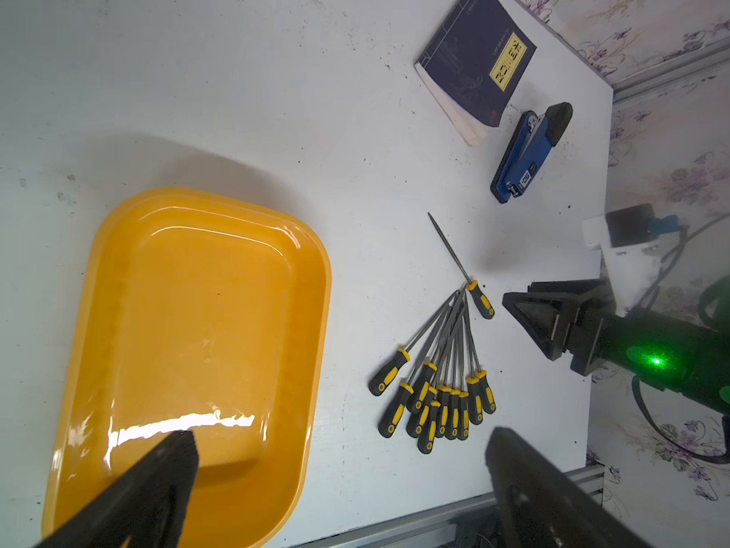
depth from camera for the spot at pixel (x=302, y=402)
I'd say 26.2 cm.
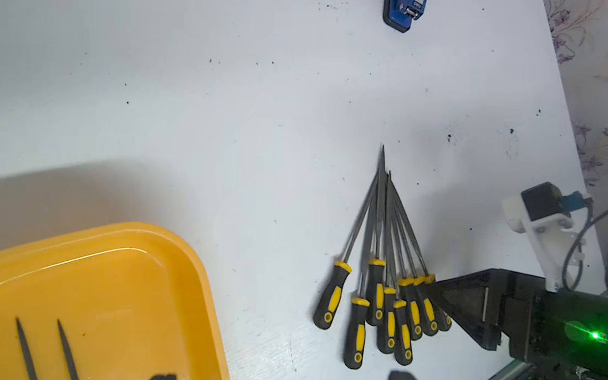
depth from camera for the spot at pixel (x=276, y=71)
I'd say 36.1 cm.
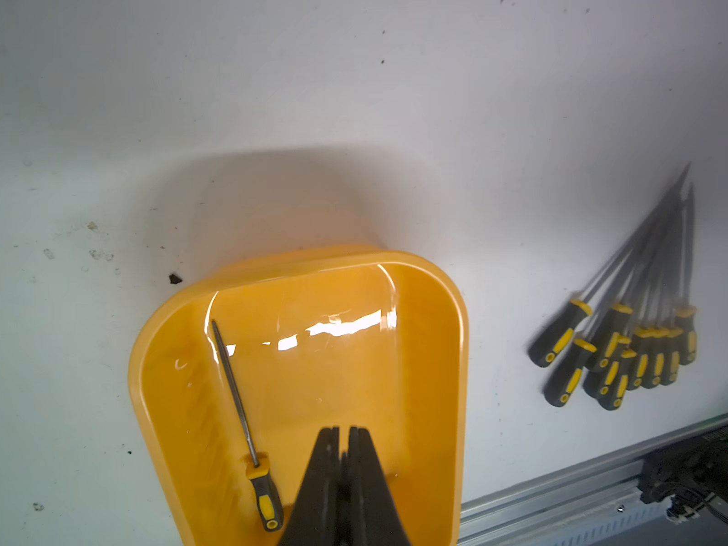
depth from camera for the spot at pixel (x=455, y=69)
I'd say 19.1 cm.
